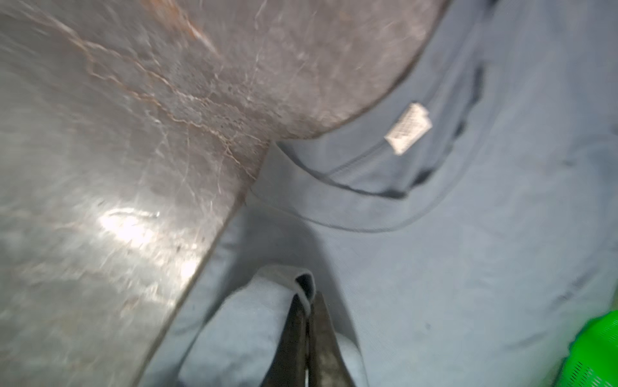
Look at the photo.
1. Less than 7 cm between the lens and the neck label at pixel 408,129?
nope
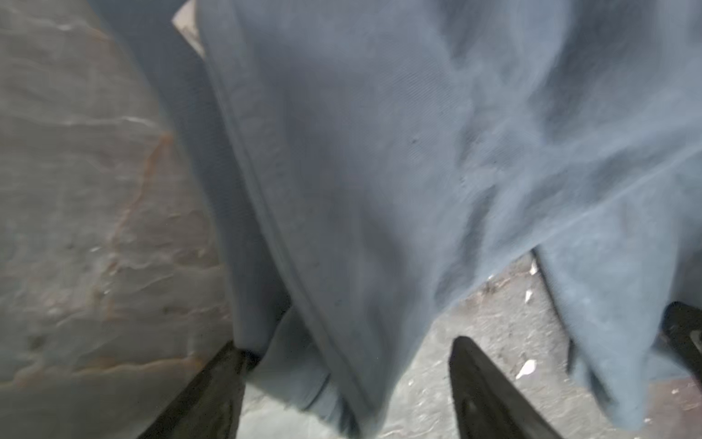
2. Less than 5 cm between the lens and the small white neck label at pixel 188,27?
nope
